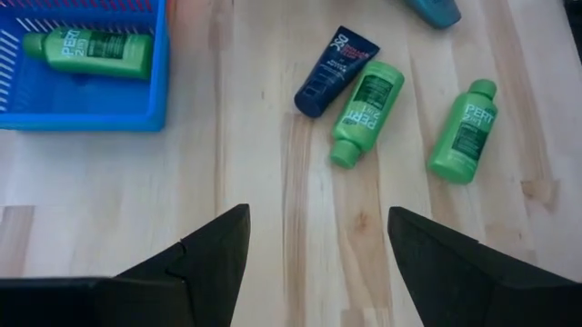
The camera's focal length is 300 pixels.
Compute the depth of the dark tube @ [350, 50] in camera coordinates.
Answer:
It's roughly 273 millimetres from the lens.
Grasp planning: width of the dark tube @ [350, 50]?
Answer:
33 millimetres or so.
Estimate depth: the blue basket.
Answer:
Around 252 millimetres.
